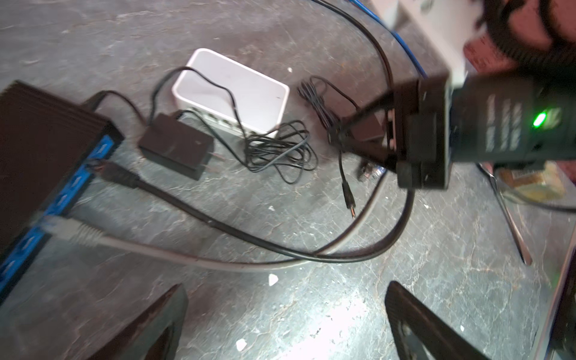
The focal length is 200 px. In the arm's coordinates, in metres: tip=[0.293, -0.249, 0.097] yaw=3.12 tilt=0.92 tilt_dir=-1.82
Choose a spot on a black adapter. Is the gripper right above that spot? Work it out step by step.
Black adapter: at (174, 146)
Spot straight below the gripper: (254, 287)
Gap right in the picture ≈ -0.076 m
Gap up in the picture ≈ 0.099 m
Picture right, in the arm's axes = (cos(yaw), sin(yaw)) = (cos(3.12), sin(3.12)) = (-1.000, 0.022)
Picture up, in the arm's axes = (-sin(yaw), cos(yaw)) = (-0.022, -1.000)
Move = gap right * picture right + gap up * picture up = -0.076 * (-1.000, 0.022) + 0.099 * (-0.022, -1.000) = (0.074, -0.101) m
New position = tip + move = (0.293, -0.249) + (0.074, -0.101) = (0.367, -0.350) m
Distance to move = sqrt(0.074^2 + (-0.101)^2) = 0.125 m
Lined up (within 0.02 m)? 0.125 >= 0.02, so no
